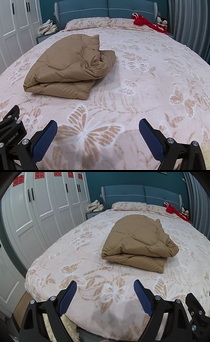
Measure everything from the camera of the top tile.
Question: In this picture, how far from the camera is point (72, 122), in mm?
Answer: 214 millimetres, roughly.

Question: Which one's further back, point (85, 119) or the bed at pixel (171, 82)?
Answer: The bed at pixel (171, 82) is the more distant one.

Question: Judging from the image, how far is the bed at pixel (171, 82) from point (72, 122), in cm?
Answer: I get 36.2 centimetres.

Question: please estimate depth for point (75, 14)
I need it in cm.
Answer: Looks like 142.5 centimetres.

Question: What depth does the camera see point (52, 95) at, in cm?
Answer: That's 26.8 centimetres.

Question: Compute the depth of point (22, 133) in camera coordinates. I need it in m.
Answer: 0.085 metres.

